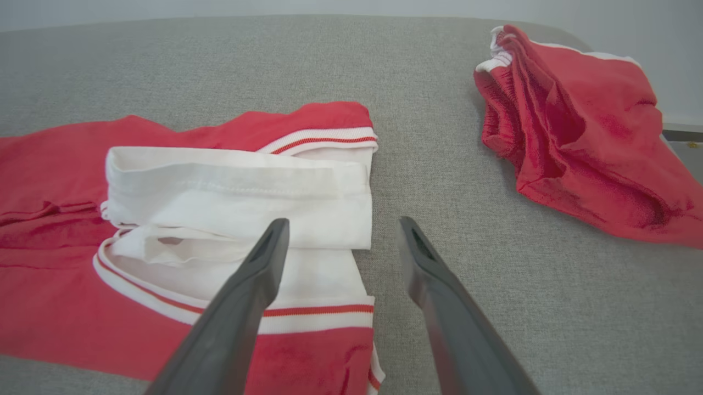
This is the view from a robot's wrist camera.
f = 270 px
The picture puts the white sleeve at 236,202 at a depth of 141 millimetres.
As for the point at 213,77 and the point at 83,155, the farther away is the point at 213,77.
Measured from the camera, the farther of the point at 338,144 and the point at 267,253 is the point at 338,144.
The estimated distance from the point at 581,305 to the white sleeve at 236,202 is 207 millimetres.
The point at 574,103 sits 142 millimetres from the camera.
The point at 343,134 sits 166 millimetres from the camera.
